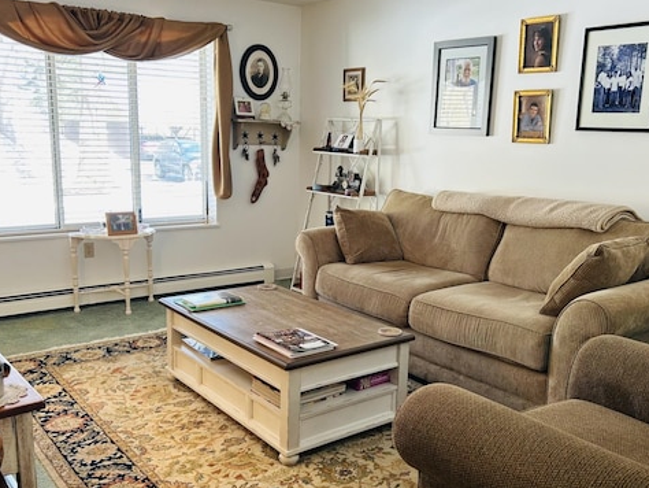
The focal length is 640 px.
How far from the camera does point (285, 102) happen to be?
5655 mm

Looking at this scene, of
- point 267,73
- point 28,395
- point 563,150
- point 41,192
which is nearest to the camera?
point 28,395

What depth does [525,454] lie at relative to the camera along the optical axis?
1362mm

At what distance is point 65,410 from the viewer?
9.75 feet

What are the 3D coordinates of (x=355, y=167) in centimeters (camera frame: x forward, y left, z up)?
(515, -25, 61)

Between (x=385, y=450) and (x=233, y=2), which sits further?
(x=233, y=2)

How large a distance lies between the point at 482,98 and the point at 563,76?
573 millimetres

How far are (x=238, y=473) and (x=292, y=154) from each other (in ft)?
12.3

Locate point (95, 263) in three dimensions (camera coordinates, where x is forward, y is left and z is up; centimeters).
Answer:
(483, 172, -15)

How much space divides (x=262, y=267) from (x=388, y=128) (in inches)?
67.7

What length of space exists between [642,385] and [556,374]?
2.36 ft

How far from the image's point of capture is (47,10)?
434 cm

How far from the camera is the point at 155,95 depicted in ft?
16.5

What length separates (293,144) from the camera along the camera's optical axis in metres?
5.78

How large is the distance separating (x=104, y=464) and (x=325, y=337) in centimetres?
101

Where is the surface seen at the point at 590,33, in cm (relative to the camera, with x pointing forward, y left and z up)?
(356, -149, 117)

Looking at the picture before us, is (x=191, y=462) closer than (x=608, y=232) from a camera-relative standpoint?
Yes

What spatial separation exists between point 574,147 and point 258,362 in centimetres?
230

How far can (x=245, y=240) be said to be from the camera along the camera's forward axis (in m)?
5.61

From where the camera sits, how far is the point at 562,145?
12.4ft

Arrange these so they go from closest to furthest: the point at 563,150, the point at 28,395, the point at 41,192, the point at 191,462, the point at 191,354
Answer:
the point at 28,395
the point at 191,462
the point at 191,354
the point at 563,150
the point at 41,192

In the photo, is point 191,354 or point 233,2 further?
point 233,2

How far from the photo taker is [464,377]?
3083 mm
